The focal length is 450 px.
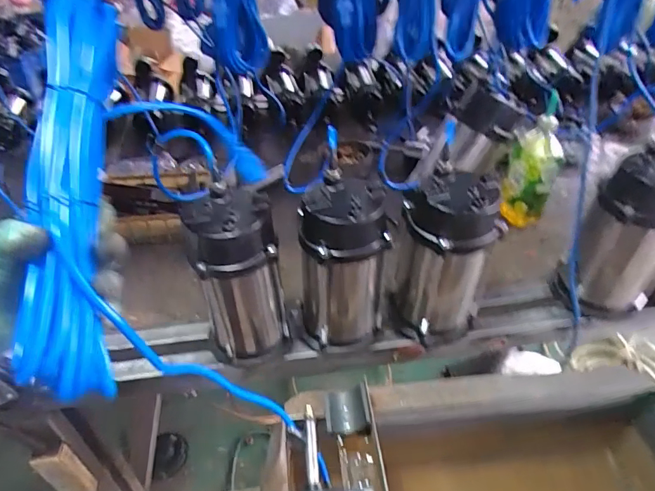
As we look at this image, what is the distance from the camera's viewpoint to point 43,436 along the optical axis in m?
0.721

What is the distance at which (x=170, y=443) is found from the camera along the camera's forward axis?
136.3cm

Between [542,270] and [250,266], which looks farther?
[542,270]

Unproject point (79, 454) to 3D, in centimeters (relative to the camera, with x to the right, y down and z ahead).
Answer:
(-45.4, 38.3, 79.9)

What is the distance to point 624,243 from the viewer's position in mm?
674

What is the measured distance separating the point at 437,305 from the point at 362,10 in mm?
464

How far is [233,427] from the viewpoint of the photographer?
54.58 inches

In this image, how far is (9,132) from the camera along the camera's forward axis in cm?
118.0

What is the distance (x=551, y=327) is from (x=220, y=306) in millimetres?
534

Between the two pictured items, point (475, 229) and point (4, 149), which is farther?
point (4, 149)

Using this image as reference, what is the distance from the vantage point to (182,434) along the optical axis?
4.541ft

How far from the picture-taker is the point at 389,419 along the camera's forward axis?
2.141 feet

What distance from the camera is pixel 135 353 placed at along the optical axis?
714mm

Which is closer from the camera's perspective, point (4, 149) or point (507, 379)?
point (507, 379)

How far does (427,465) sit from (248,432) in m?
0.798

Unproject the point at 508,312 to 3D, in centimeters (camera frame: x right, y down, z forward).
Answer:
(30.6, 11.5, 77.5)

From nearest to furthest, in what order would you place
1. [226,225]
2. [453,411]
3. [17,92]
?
[226,225] < [453,411] < [17,92]

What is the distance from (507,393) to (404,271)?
0.759 ft

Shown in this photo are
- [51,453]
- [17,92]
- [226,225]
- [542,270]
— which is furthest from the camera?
[17,92]

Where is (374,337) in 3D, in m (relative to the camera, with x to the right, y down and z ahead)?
(0.073, 0.146, 0.716)

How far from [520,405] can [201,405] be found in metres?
1.025

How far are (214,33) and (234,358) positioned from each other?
0.721 meters

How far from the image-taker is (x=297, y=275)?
849 mm
